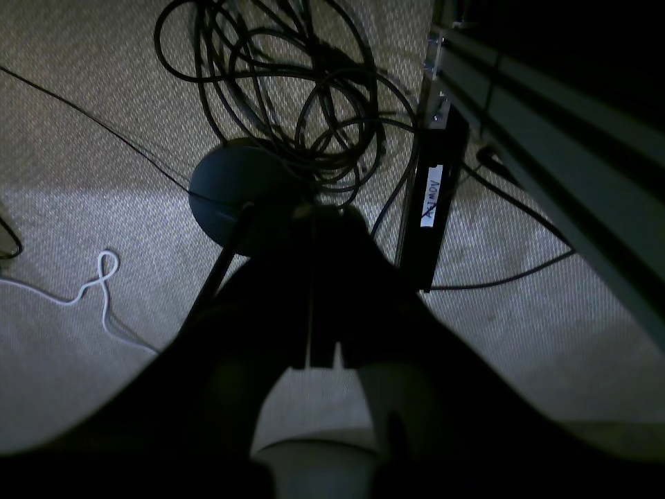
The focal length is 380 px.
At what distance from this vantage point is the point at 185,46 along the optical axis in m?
0.562

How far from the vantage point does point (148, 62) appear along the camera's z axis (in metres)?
0.567

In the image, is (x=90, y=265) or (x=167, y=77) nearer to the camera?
(x=167, y=77)

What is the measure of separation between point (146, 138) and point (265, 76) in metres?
0.233

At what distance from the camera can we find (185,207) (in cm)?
71.8

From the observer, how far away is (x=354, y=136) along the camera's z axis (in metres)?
0.633

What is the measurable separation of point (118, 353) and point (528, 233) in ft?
3.242

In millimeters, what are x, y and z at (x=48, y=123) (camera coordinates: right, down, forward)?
(-487, -216, 635)

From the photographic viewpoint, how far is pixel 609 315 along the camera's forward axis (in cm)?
80.1

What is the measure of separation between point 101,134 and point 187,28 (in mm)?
241

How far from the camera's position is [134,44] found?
0.554 m

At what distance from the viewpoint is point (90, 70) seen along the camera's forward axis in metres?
0.582

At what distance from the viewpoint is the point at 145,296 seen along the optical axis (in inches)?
33.38

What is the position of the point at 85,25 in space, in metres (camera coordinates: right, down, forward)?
(-0.362, -0.328, 0.545)

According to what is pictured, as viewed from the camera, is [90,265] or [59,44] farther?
[90,265]

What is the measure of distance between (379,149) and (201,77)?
1.013ft

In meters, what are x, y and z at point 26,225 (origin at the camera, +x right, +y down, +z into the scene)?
(-0.636, -0.049, 0.768)

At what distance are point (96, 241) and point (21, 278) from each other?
0.820 ft

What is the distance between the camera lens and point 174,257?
0.783 meters

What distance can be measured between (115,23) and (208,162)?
0.236 m
